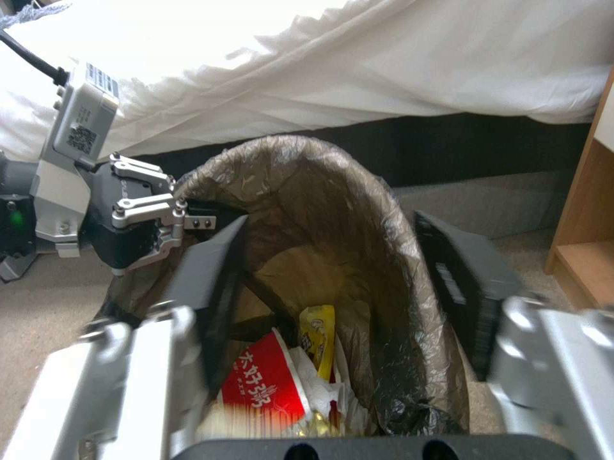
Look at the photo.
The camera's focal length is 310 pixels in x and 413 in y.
[INFO] the spot at pixel (202,82) depth value: 0.551 m
[INFO] depth of the spot at pixel (3,135): 0.678 m
[INFO] the spot at pixel (377,53) z-depth: 0.546 m
